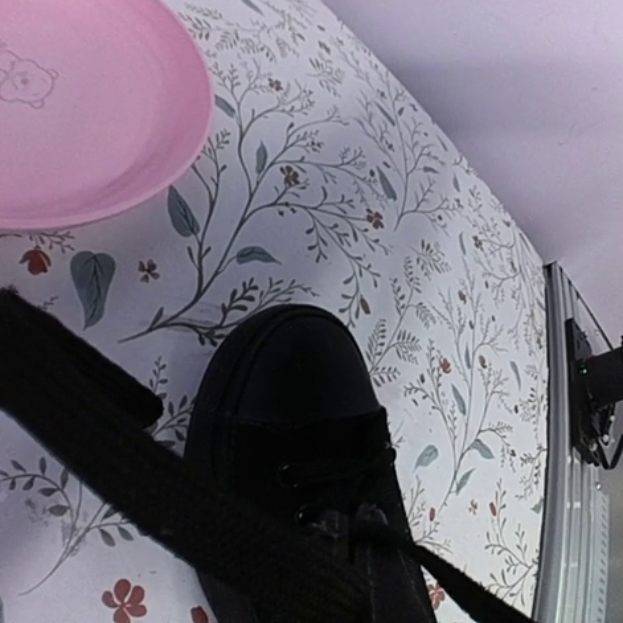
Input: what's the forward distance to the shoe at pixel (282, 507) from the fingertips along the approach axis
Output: About 3.3 centimetres along the axis.
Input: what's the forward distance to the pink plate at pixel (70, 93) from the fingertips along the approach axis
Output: About 13.8 centimetres along the axis.
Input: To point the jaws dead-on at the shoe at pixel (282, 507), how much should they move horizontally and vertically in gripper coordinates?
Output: Shift 2.3 centimetres to the left and 3.5 centimetres down.
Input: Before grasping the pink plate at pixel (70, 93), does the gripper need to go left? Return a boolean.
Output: true
